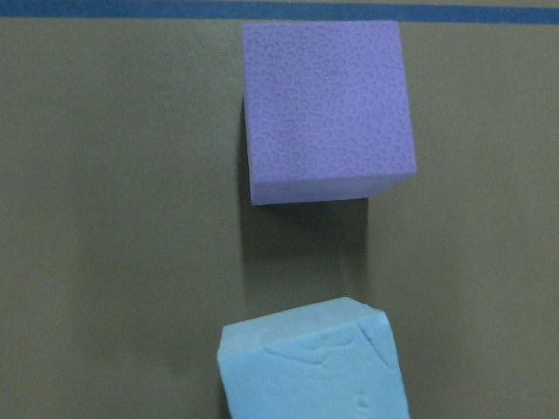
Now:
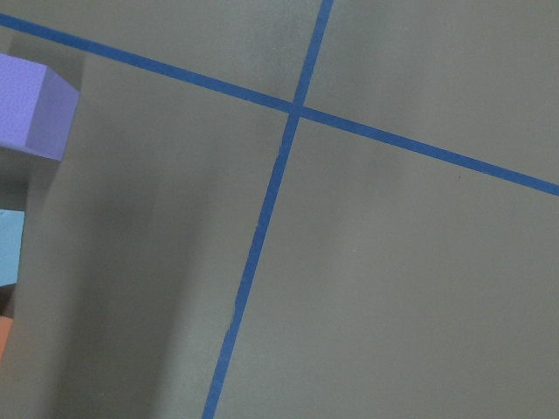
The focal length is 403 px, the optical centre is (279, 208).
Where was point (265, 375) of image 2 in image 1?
out of view
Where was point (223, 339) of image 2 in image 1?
out of view
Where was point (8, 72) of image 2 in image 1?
[343, 50]
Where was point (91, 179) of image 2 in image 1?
[421, 211]
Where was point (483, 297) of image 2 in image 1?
out of view
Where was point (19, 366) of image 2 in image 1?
out of view
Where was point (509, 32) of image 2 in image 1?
out of view
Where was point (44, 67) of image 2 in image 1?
[399, 24]
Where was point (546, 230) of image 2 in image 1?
out of view
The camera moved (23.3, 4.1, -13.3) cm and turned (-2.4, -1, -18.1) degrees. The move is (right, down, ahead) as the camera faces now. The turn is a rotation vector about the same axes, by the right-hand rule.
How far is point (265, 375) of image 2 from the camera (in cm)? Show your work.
In image 1: out of view, so can't triangulate
Depth: about 34.9 cm
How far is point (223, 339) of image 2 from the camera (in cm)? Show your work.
In image 1: out of view, so can't triangulate
Depth: about 34.6 cm
